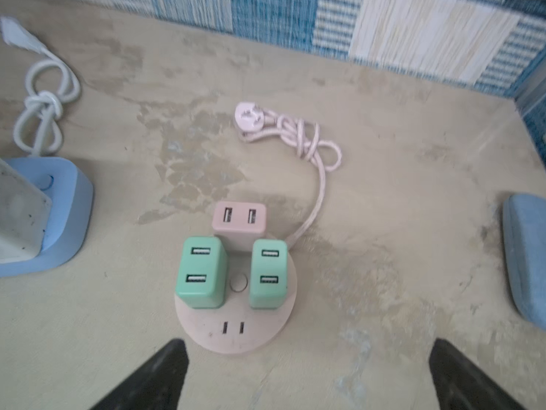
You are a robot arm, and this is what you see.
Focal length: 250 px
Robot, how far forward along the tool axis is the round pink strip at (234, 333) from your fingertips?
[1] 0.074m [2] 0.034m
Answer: [1] 0.074m
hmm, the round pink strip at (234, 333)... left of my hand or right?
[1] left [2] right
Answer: [1] left
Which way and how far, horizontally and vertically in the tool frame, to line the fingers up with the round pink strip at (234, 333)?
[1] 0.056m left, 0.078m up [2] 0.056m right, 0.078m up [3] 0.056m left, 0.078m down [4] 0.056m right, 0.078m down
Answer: [3] 0.056m left, 0.078m down
